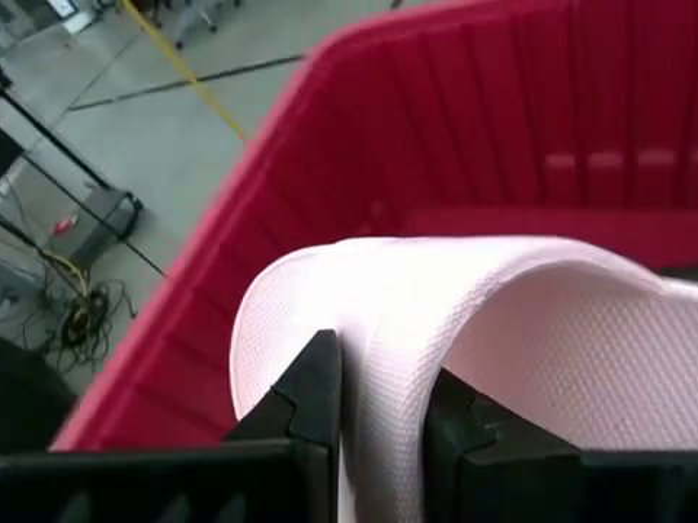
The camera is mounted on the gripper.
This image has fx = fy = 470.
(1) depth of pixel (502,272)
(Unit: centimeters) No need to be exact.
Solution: 9
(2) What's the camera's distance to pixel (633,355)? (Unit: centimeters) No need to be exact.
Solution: 11
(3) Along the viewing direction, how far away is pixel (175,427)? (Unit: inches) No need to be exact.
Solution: 11
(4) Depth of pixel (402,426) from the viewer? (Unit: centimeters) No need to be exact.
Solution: 7
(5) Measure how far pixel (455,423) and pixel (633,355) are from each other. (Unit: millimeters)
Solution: 69
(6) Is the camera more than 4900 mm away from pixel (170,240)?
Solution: No.
